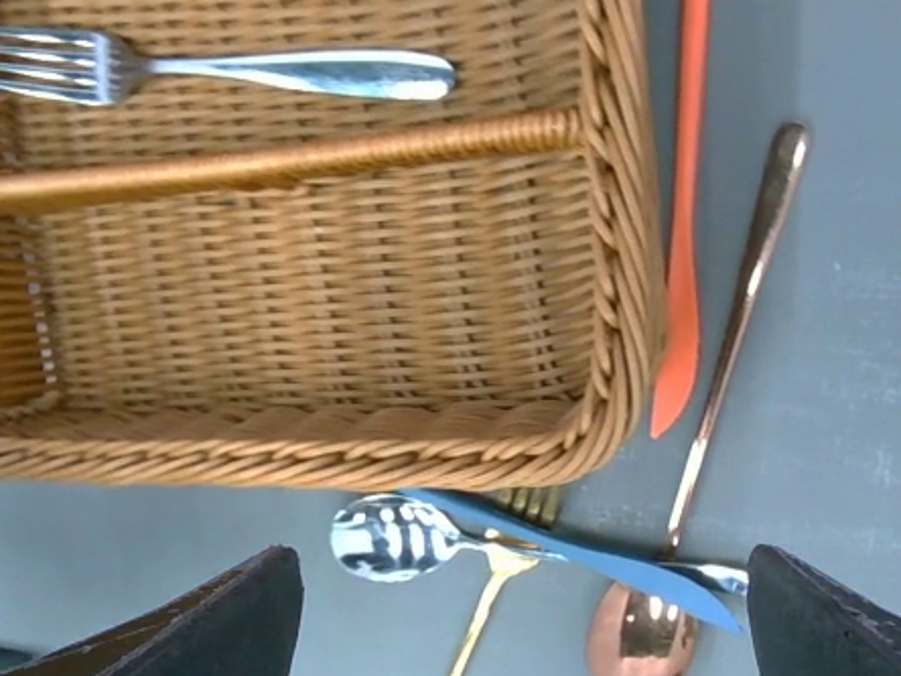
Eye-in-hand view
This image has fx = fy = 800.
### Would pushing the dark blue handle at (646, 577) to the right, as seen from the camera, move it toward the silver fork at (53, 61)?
no

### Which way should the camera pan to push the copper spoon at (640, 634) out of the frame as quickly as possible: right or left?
left

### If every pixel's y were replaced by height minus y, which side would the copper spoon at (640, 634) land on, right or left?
right

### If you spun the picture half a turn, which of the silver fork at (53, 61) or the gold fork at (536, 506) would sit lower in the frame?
the silver fork

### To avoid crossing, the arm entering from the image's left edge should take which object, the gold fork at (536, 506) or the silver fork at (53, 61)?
the silver fork

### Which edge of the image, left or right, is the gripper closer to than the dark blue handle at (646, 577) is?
left

